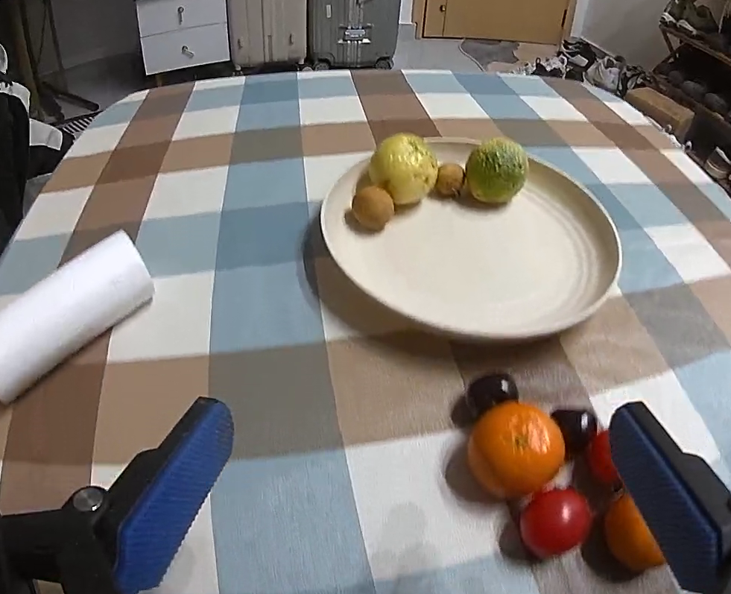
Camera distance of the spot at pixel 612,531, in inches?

Its depth is about 6.1 in.

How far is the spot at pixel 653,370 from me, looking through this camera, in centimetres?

Looks like 23.0 cm.

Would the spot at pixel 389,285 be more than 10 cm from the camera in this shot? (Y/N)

Y.

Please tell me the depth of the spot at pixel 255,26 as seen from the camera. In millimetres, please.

I'd estimate 1457 mm.

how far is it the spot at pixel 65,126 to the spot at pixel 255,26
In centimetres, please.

Best guess: 86.0 cm.

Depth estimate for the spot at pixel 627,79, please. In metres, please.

1.582 m or so.

